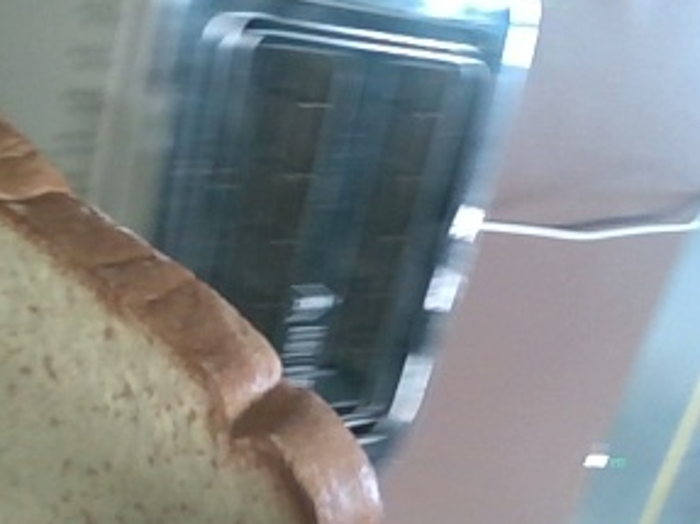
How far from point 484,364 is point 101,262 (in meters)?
0.597

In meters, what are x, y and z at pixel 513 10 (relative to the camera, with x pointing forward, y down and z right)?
(0.337, -0.089, 0.058)

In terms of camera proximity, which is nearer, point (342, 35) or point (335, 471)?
point (335, 471)

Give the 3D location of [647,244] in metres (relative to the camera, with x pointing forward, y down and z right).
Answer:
(0.837, -0.015, 0.266)

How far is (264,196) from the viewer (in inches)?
11.92

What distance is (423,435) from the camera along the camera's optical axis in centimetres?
73.7

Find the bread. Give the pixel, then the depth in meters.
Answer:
[64,430], 0.187 meters

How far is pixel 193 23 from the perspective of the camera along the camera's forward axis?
0.261 meters

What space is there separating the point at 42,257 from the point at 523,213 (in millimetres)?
554

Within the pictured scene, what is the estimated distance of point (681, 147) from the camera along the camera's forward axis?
80.6cm

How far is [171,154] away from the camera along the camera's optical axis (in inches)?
10.80

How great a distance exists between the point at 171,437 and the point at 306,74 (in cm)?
15.5

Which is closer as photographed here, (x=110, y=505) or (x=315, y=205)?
(x=110, y=505)

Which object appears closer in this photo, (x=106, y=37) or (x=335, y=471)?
(x=335, y=471)

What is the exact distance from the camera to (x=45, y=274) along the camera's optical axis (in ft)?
0.603

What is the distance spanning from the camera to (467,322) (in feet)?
2.339

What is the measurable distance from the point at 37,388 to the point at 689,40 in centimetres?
68.0

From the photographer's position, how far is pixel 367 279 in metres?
0.355
